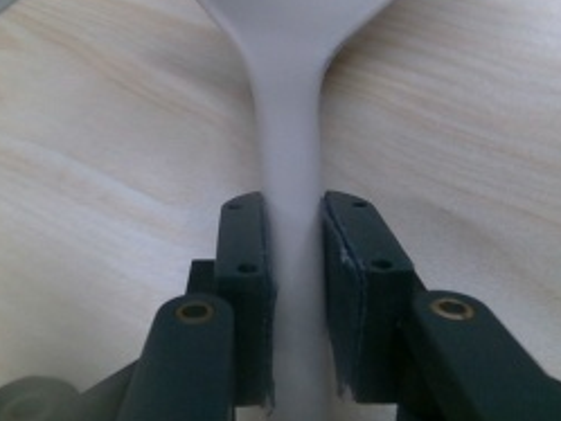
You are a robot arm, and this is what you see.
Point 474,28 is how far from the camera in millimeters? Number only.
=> 148
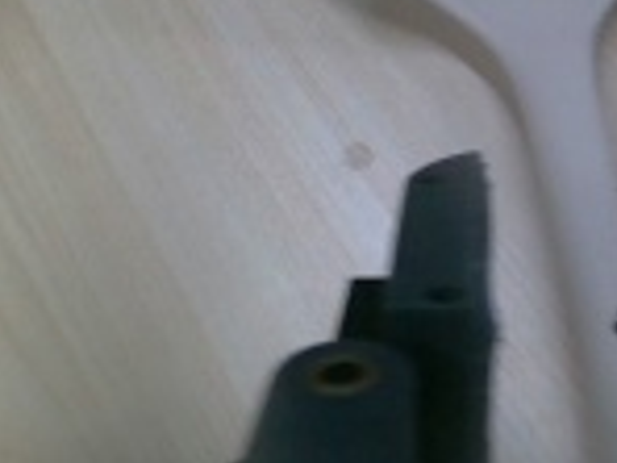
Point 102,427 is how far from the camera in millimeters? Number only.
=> 168
